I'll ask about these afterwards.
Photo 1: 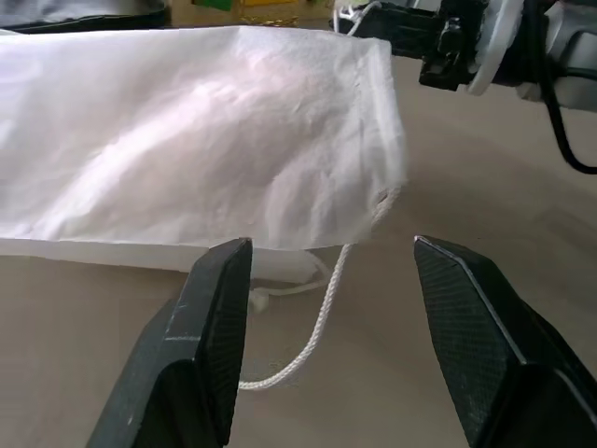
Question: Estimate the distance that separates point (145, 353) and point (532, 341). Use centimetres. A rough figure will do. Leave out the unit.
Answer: 6

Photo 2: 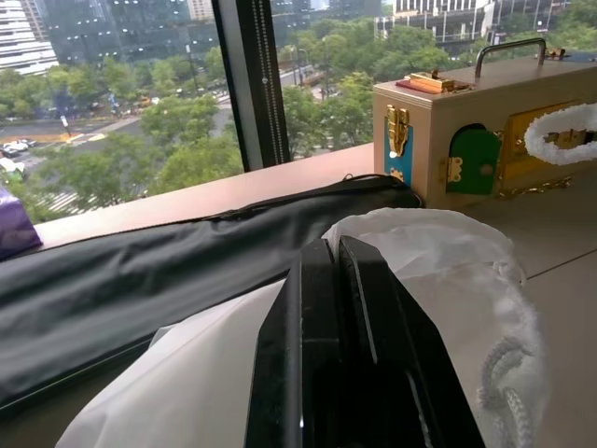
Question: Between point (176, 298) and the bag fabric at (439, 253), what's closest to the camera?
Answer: bag fabric at (439, 253)

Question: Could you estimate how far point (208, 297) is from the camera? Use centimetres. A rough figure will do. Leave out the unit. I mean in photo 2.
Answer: 28

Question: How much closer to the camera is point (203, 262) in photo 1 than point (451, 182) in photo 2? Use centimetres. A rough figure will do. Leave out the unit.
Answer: 28

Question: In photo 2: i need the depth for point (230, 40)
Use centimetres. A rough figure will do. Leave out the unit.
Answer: 81

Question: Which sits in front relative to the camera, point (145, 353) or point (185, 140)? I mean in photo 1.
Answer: point (145, 353)

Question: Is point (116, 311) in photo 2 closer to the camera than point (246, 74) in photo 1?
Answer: no

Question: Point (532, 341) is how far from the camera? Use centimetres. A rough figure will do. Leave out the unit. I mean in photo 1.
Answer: 6

